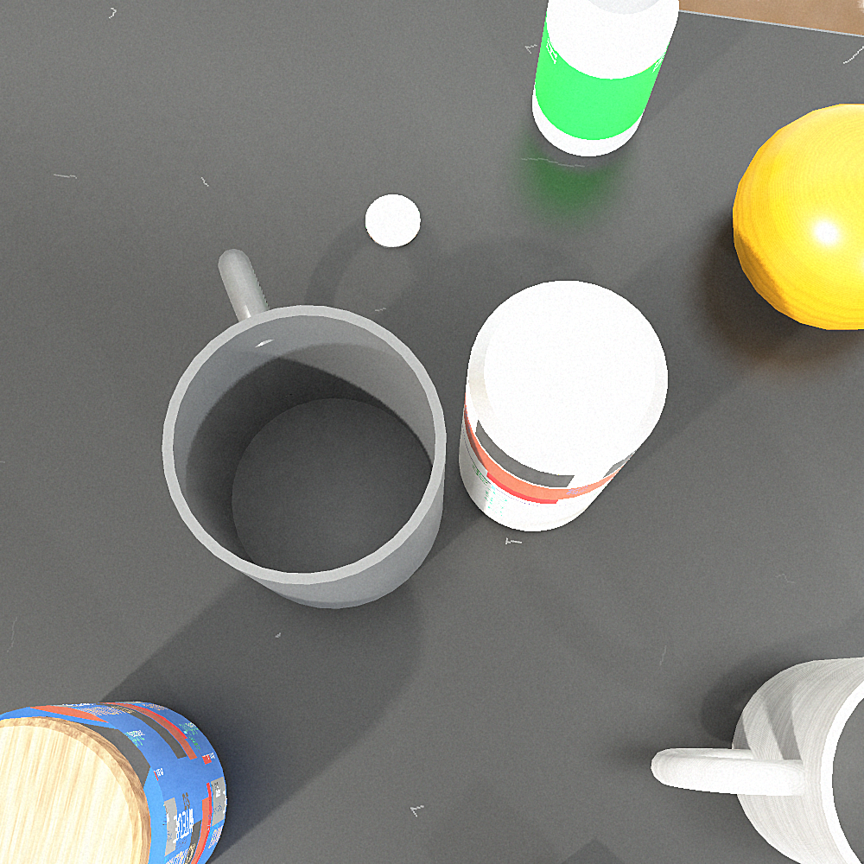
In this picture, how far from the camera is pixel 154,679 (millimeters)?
455

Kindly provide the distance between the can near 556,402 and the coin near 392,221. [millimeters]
172

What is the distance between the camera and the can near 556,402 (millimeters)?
337

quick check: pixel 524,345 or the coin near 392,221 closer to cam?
pixel 524,345

